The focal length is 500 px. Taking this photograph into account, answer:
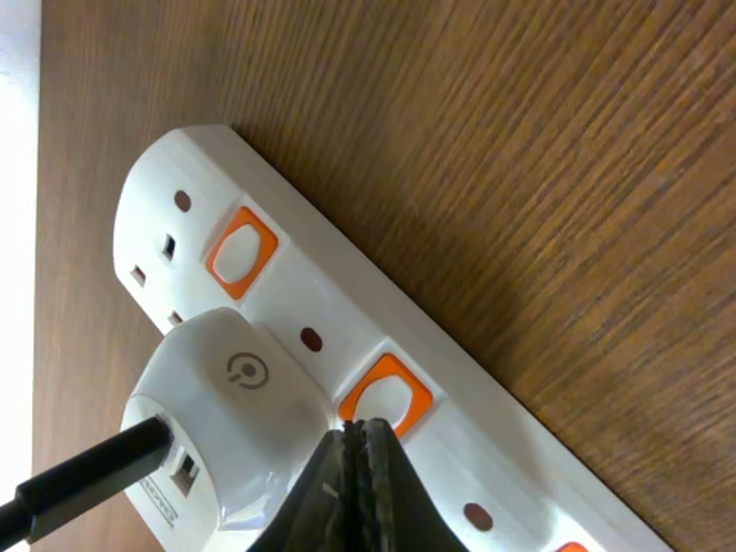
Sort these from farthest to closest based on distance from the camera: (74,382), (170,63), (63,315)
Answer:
(74,382) > (63,315) > (170,63)

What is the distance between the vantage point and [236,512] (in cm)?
10.5

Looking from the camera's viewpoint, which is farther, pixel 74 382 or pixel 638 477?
pixel 74 382

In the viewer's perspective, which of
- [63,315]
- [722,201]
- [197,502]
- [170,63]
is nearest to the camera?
[722,201]

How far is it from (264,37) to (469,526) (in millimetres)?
136

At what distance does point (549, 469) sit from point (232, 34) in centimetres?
14.3

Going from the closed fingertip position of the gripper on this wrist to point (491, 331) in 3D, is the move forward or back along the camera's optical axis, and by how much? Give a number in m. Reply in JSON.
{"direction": "forward", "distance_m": 0.028}

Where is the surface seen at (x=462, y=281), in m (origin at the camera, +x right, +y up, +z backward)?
(0.023, -0.001, -0.124)

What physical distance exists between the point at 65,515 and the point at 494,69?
12.6 centimetres

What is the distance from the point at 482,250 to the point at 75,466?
9.8cm

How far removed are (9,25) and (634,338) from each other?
25.2cm

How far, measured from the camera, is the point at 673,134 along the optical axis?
9.0cm

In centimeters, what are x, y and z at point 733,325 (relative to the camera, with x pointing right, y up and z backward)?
(6.8, -0.9, -9.3)

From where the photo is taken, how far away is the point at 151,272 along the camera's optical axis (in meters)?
0.153

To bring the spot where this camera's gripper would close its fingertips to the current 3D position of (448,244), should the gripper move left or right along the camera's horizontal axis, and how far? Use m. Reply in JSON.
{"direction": "right", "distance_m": 0.022}

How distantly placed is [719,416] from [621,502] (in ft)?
0.097

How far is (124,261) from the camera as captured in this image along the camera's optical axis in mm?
163

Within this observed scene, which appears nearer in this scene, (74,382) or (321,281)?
(321,281)

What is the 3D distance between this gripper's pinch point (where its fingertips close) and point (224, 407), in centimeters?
2.9

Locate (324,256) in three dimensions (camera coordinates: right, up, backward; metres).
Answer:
(-0.011, 0.005, -0.125)

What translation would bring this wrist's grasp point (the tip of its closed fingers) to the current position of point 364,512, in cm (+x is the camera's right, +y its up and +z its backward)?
(0.2, 0.4, 3.1)

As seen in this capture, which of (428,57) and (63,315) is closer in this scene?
(428,57)

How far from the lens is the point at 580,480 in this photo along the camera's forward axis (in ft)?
0.358

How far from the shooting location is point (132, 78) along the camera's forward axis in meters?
0.181

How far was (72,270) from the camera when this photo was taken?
262 millimetres

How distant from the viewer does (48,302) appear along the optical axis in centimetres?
29.7

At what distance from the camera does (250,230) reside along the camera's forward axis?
12.7cm
